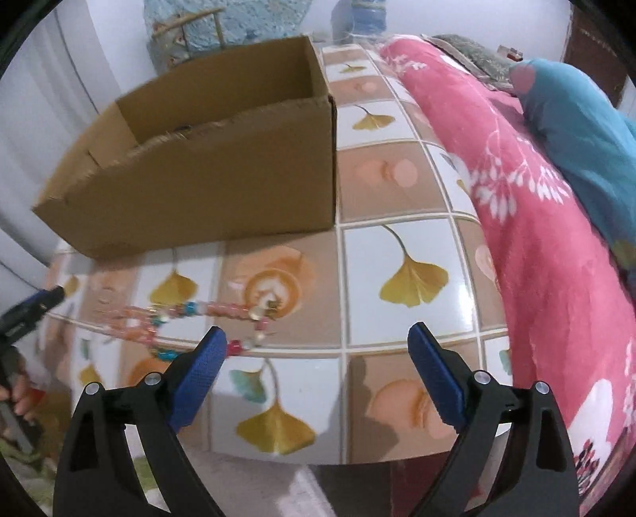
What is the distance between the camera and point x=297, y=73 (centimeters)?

24.5

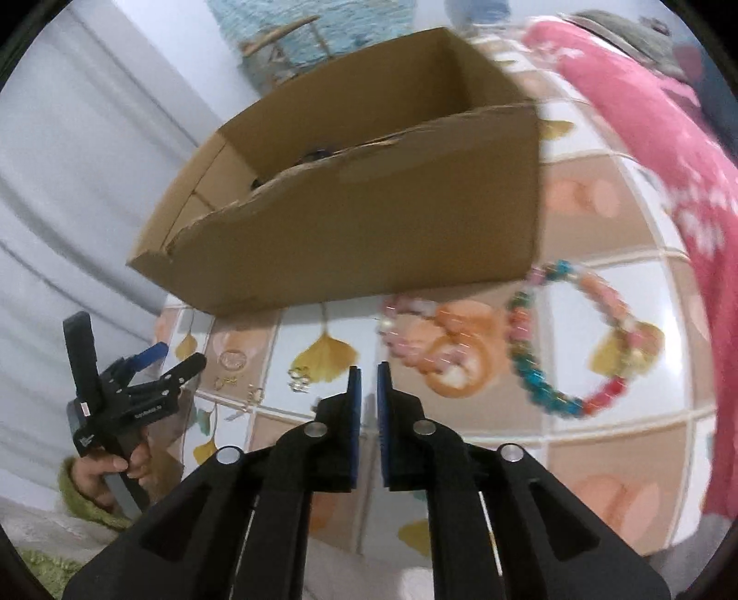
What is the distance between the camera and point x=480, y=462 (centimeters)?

6.8

